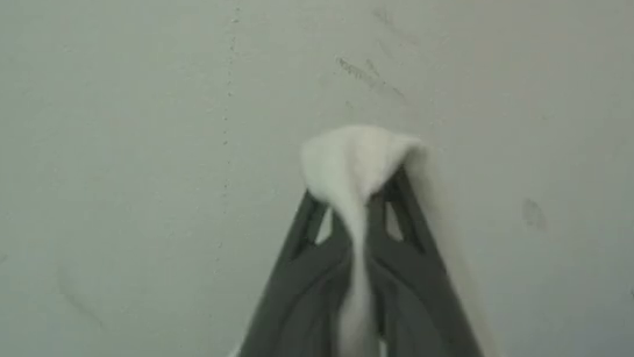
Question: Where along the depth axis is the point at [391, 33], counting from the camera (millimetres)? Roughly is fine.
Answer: Roughly 226 mm.

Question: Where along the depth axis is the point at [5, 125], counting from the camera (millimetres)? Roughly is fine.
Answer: Roughly 223 mm.

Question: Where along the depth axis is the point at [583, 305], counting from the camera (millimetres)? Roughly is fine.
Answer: Roughly 272 mm.

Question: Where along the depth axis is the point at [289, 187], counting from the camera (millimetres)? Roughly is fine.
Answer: Roughly 240 mm.

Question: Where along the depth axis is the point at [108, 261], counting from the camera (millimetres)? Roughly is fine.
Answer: Roughly 242 mm.

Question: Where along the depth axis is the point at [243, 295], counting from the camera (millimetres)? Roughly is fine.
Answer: Roughly 252 mm.

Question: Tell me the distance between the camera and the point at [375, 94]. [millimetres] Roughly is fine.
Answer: Roughly 232 mm.

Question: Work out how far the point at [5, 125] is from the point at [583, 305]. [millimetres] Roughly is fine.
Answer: Roughly 257 mm.

